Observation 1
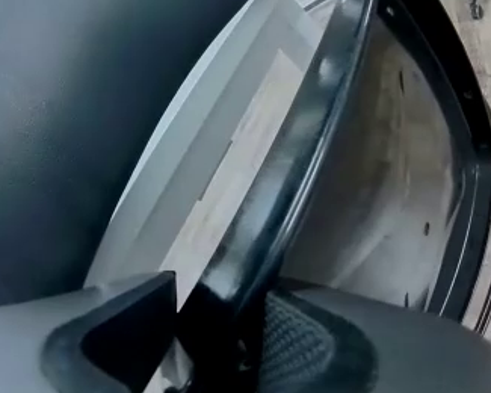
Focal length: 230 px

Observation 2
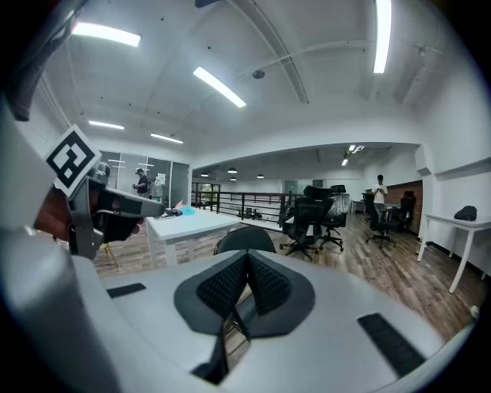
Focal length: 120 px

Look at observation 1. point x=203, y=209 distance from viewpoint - 174.5 cm.
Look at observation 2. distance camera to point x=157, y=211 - 15.6 cm.
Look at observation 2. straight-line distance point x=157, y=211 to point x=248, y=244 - 51.0 cm.
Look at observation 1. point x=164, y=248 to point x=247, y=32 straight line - 22.8 cm.
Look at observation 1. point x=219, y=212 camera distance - 156.7 cm.
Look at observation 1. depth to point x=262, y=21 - 19.4 cm.
